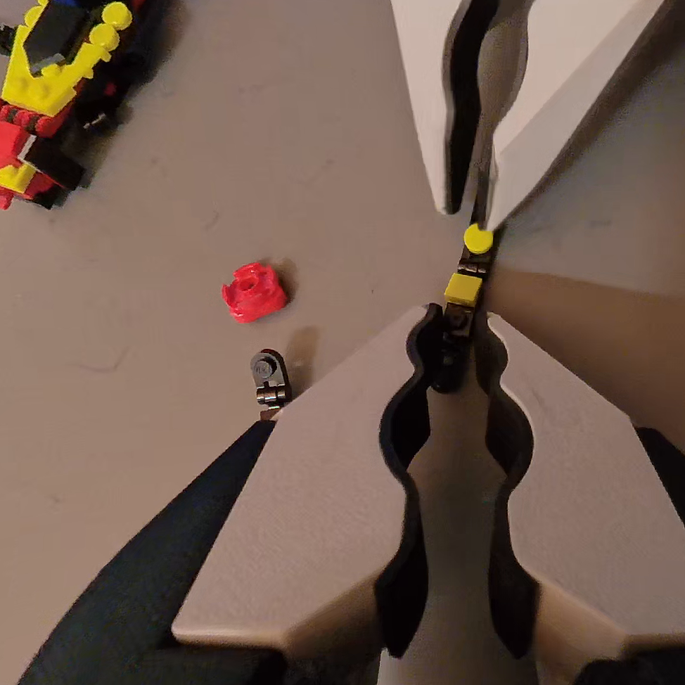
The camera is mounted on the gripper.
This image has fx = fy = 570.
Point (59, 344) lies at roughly 0.192 m from the camera.
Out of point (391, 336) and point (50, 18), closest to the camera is point (391, 336).
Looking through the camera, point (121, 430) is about 0.177 m away.
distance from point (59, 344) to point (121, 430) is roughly 0.035 m
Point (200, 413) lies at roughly 0.171 m from the camera.
